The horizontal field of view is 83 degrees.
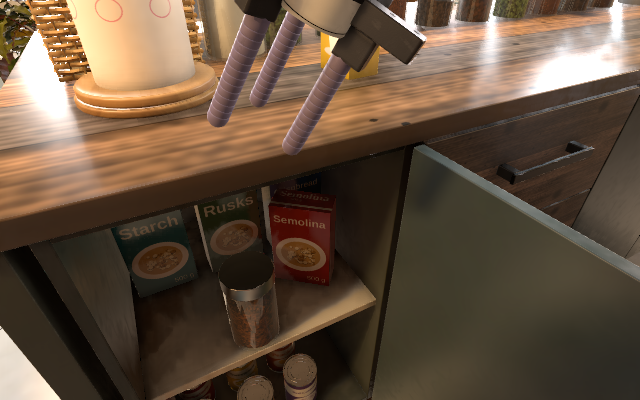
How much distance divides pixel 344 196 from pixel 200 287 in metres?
0.331

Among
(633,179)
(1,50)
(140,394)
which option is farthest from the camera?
(1,50)

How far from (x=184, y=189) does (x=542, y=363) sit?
0.411 m

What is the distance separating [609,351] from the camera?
0.319 m

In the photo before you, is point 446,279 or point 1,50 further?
point 1,50

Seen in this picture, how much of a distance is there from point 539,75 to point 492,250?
381 mm

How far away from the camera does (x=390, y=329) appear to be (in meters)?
0.661

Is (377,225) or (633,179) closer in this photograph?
(377,225)

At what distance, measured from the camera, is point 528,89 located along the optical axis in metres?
0.552

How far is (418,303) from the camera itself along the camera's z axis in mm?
558

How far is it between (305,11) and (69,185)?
26.5 centimetres

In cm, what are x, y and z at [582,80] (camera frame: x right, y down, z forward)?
(42.4, -19.3, 58.8)

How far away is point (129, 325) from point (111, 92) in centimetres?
36.1

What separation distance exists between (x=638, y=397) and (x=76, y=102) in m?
0.678

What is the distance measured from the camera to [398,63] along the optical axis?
66.9 centimetres

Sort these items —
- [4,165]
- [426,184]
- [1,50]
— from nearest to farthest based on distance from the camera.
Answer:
[4,165] < [426,184] < [1,50]

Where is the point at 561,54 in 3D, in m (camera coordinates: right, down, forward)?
(0.481, -0.290, 0.725)

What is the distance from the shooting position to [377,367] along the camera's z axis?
2.491 ft

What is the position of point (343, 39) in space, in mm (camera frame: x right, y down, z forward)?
(16, -110, 250)

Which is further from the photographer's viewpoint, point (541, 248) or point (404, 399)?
point (404, 399)

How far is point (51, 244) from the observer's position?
33.6 cm

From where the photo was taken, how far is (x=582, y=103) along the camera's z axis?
601 millimetres

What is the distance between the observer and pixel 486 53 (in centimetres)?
73.0
